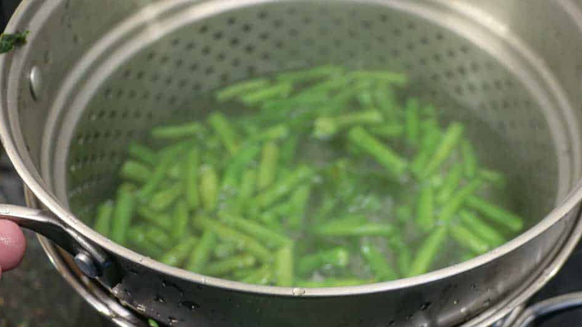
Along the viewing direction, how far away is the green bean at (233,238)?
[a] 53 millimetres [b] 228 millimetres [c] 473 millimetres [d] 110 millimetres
[c] 473 millimetres
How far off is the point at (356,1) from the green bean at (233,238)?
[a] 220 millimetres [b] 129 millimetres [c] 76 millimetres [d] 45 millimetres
[b] 129 millimetres
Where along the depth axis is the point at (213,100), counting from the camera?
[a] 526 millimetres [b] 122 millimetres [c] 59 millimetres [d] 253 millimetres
[a] 526 millimetres
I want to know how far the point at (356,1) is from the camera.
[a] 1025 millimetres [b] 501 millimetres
[b] 501 millimetres
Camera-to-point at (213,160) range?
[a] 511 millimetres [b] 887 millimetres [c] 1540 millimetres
[a] 511 millimetres
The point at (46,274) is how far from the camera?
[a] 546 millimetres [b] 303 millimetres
[a] 546 millimetres
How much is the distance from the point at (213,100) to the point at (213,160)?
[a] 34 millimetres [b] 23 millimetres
[a] 34 millimetres
